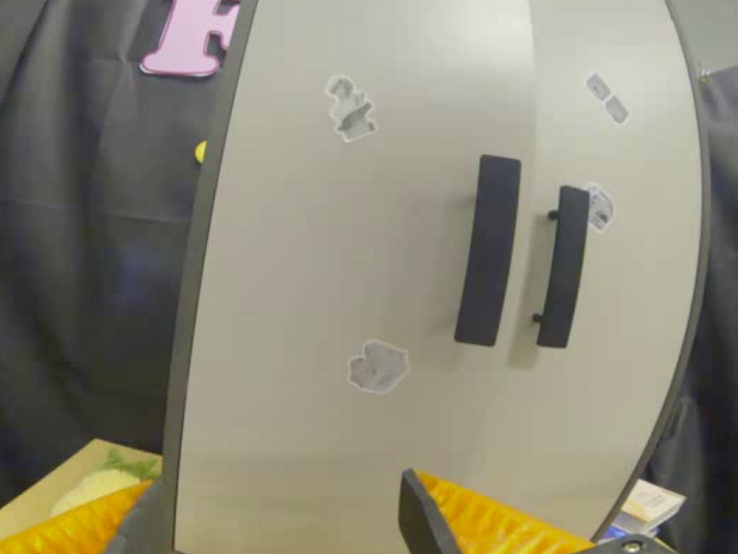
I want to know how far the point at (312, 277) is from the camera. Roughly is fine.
about 358 millimetres
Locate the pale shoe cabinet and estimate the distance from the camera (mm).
(353, 248), 355 millimetres
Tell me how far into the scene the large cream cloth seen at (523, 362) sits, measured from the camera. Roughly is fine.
No large cream cloth in view, so I can't say.
